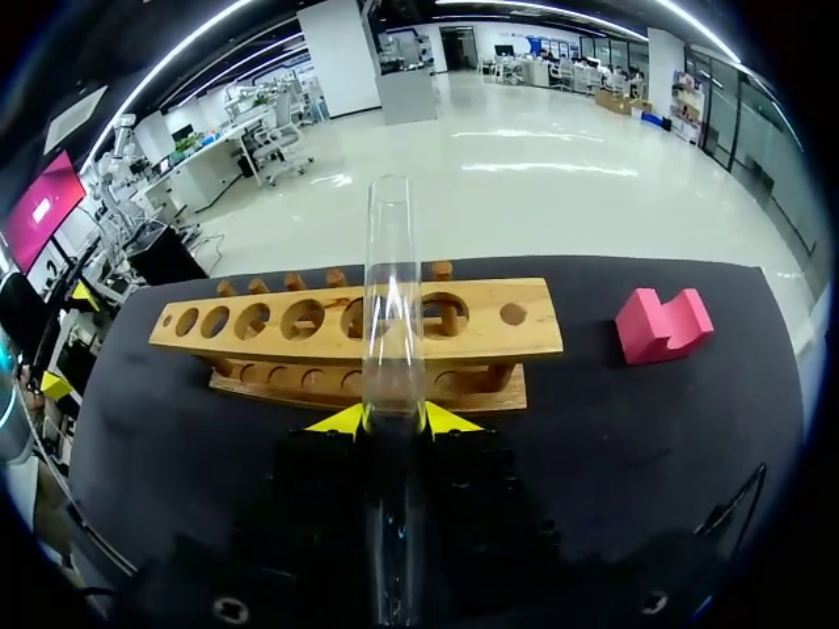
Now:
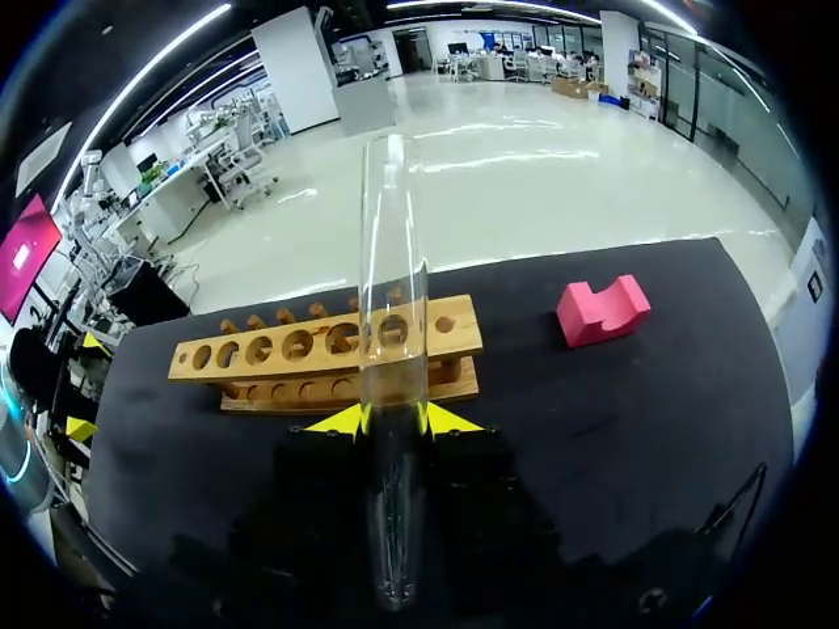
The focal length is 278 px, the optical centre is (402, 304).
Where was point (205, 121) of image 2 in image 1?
[244, 96]
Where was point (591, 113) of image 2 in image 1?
[633, 130]
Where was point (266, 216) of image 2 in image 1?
[298, 196]
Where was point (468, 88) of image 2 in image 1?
[512, 91]
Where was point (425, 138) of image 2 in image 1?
[467, 136]
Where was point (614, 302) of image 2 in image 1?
[678, 317]
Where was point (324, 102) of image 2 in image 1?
[366, 90]
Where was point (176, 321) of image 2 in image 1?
[177, 284]
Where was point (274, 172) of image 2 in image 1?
[310, 152]
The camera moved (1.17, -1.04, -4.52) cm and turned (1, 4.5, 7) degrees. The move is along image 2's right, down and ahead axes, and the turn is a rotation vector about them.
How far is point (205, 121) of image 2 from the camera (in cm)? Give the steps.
Same point in image 1: (244, 96)
Lens distortion: too large to triangulate
Depth ≈ 261.3 cm
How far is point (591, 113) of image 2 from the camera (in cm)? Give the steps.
Same point in image 1: (633, 130)
Lens distortion: too large to triangulate
Depth ≈ 283.4 cm
